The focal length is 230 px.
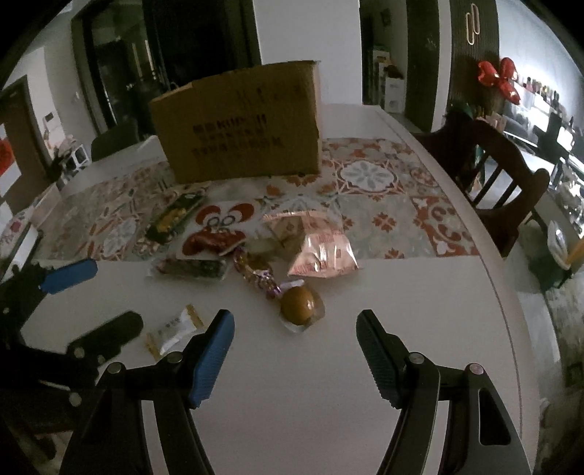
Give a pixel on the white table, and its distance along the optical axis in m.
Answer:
(420, 311), 0.157 m

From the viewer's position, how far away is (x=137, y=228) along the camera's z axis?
0.265 m

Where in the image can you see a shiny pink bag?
[318, 245]

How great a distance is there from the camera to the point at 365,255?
0.651 feet

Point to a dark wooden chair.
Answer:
(528,193)

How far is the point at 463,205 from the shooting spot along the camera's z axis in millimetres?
231

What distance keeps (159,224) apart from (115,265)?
0.085 metres

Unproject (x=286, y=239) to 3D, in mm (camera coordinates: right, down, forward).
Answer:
(-7, -10, 187)

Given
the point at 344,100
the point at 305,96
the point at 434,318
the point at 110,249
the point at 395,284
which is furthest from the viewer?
the point at 344,100

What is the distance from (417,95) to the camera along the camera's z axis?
83.13 inches

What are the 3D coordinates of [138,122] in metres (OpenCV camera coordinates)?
(-1.308, -1.076, 1.305)

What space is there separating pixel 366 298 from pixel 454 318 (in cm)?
8.1

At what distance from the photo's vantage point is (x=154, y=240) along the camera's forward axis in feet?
0.790

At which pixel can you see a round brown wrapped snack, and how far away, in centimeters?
(299,301), 15.7 centimeters

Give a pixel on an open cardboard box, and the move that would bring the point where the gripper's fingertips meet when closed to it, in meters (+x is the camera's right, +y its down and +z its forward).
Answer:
(241, 121), offset (-0.067, -0.195, 0.106)

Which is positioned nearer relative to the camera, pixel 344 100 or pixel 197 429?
pixel 197 429

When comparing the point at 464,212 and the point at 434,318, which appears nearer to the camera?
the point at 434,318

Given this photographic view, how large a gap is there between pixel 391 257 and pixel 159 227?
0.859 feet

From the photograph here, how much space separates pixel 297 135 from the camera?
247 mm

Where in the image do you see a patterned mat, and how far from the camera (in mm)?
[369,175], 284 mm

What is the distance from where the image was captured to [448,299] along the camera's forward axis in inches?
6.27

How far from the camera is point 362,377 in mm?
132

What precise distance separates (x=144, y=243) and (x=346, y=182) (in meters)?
0.272
